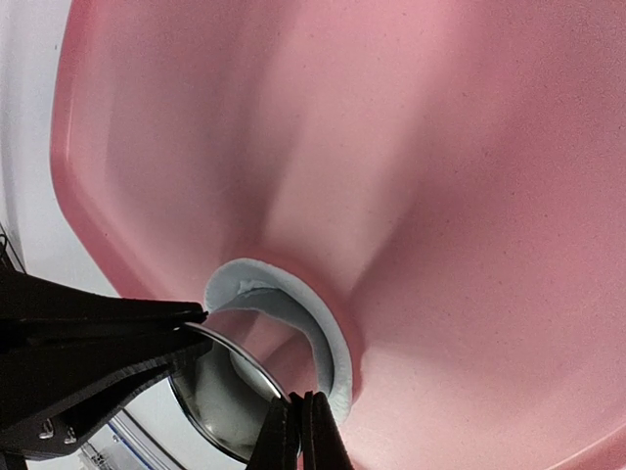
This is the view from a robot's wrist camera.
How far is pixel (292, 80) from pixel (190, 328) (inches)? Roughly is fine. Tell me briefly.
Answer: I get 3 inches.
How long would a straight line from pixel (317, 36) to pixel (289, 384) be (inches)? Roughly is fine. Tell me briefly.
Answer: That's roughly 4 inches.
Estimate the real-world distance between pixel (465, 264) and pixel (463, 403). I need it in inches. Roughly is fine. Tell me briefly.
Answer: It's about 2 inches.
Depth to pixel (478, 255), please. I need it in inches. Roughly is fine. Tell me briefly.
Answer: Somewhere near 3 inches.
